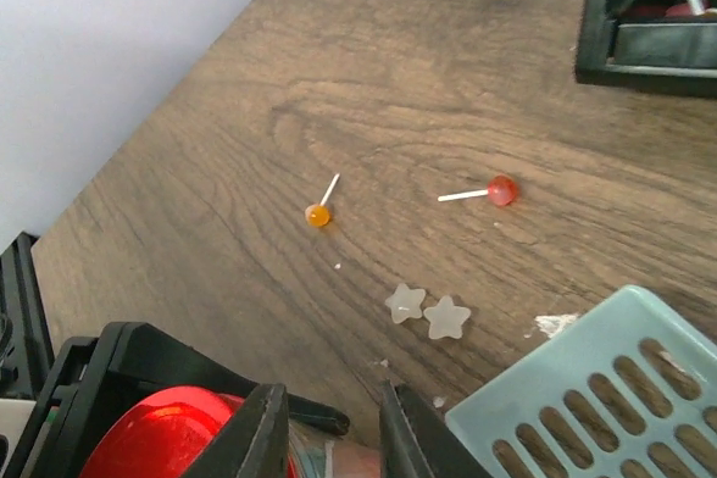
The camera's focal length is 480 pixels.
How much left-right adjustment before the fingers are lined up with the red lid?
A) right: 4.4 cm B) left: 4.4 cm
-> B) left: 4.4 cm
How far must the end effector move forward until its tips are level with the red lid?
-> 1.3 cm
